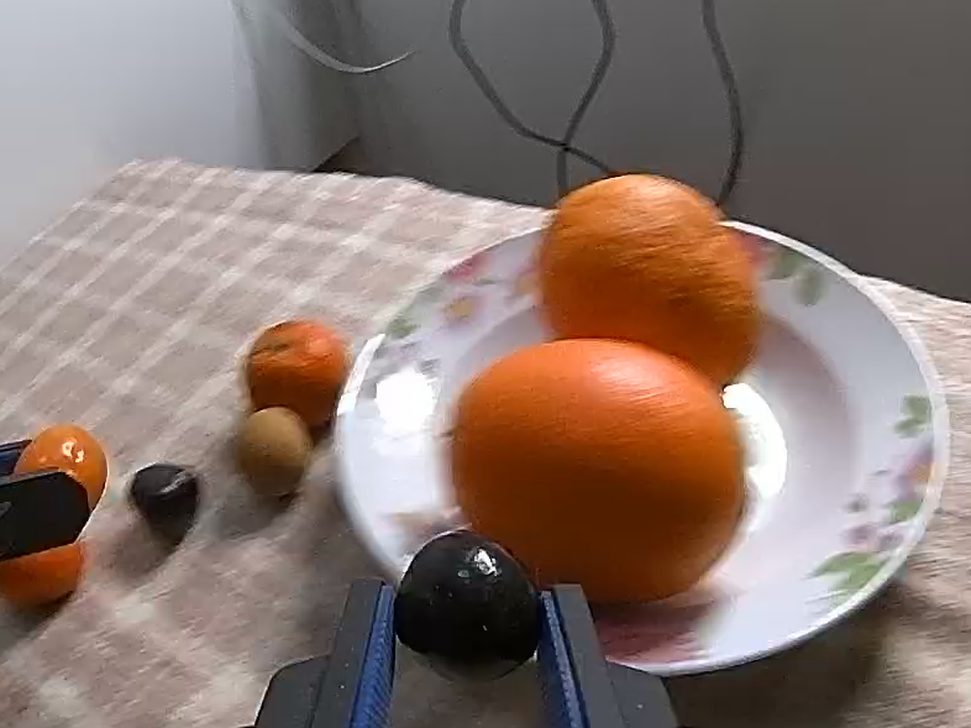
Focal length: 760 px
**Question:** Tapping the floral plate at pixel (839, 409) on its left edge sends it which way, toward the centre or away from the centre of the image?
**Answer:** away from the centre

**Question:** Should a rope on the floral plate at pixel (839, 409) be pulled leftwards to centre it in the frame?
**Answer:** yes

